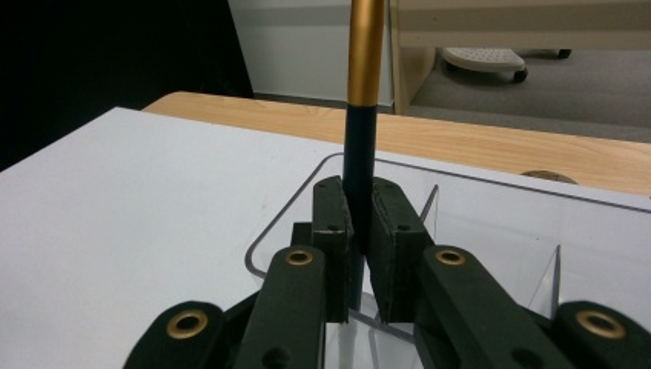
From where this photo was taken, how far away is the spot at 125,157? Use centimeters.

approx. 36.9 centimeters

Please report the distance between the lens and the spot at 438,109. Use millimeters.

approx. 1425 millimeters

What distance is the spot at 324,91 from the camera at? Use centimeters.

approx. 151.4 centimeters

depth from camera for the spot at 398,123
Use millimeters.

approx. 359 millimeters

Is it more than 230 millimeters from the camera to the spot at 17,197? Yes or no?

yes

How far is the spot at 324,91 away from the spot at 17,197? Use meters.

approx. 1.291 meters

